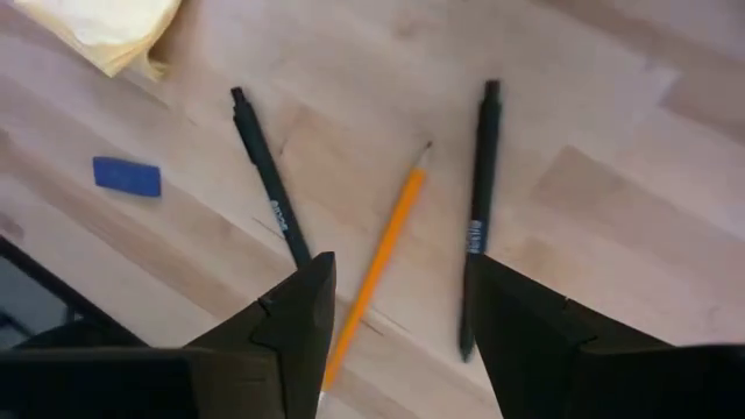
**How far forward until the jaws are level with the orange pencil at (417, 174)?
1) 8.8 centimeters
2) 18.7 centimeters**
1) 8.8 centimeters

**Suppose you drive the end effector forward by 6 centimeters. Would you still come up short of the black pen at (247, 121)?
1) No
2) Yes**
2) Yes

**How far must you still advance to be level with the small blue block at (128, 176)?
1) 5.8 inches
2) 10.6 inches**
1) 5.8 inches

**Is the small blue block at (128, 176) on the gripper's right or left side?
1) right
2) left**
2) left

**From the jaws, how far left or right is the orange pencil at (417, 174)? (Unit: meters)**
0.013 meters right

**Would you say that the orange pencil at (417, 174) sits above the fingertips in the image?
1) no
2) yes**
2) yes

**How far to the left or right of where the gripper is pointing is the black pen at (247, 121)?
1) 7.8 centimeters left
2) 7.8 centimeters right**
1) 7.8 centimeters left

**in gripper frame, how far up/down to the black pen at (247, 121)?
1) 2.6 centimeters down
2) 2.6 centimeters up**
2) 2.6 centimeters up

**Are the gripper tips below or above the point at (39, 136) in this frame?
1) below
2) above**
1) below

